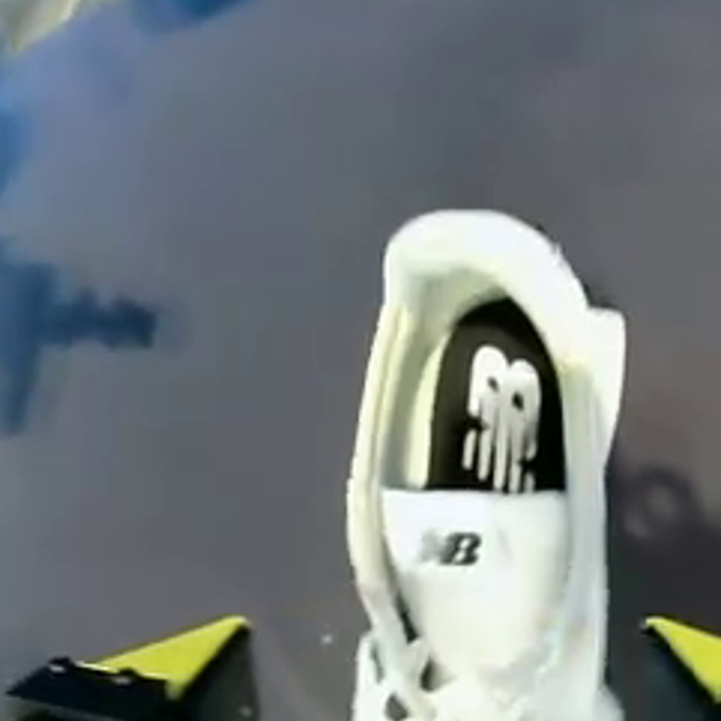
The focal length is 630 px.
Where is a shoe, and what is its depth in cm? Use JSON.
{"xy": [471, 587], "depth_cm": 17.3}
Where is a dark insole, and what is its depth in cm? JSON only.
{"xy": [507, 411], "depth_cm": 23.6}
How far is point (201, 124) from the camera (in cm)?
34.1
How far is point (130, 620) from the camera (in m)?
0.306
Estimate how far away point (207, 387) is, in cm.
31.2
